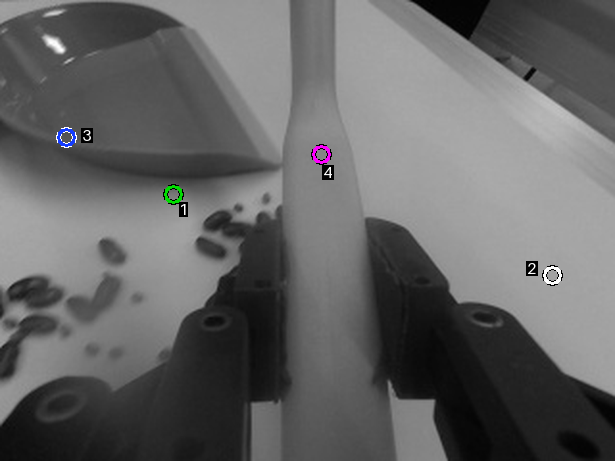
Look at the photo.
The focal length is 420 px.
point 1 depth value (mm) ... 224
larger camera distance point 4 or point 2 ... point 2
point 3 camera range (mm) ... 238
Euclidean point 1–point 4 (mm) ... 147
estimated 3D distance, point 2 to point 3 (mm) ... 284
